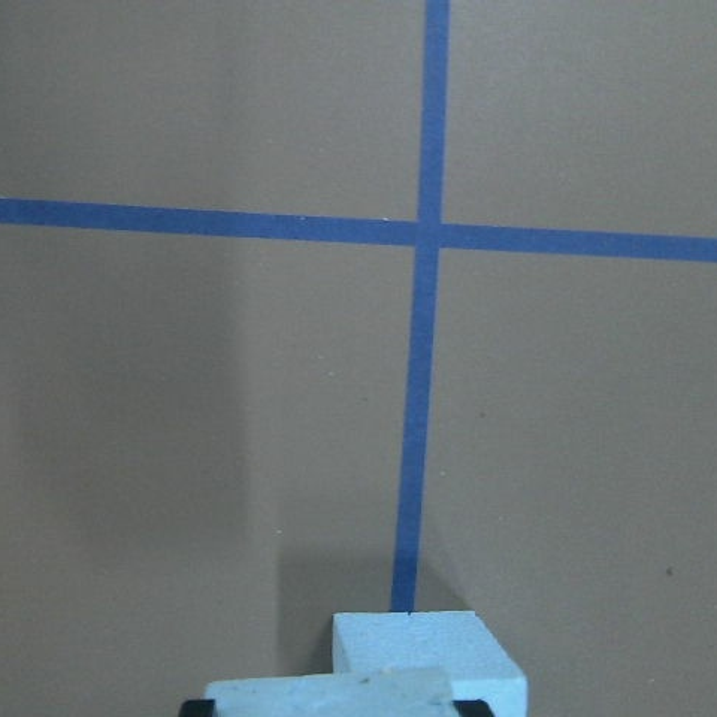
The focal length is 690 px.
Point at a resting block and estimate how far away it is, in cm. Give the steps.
Pixel: (454, 641)
Opposite edges: (334, 623), (523, 674)
Apparent span = sqrt((523 - 334)^2 + (674 - 623)^2) = 196 px
True span ≈ 6.9 cm
Depth = focal length * true span / apparent span = 690 * 6.9 / 196 = 24.3 cm
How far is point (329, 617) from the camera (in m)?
0.27
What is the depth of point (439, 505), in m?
0.27
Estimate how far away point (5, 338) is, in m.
0.26
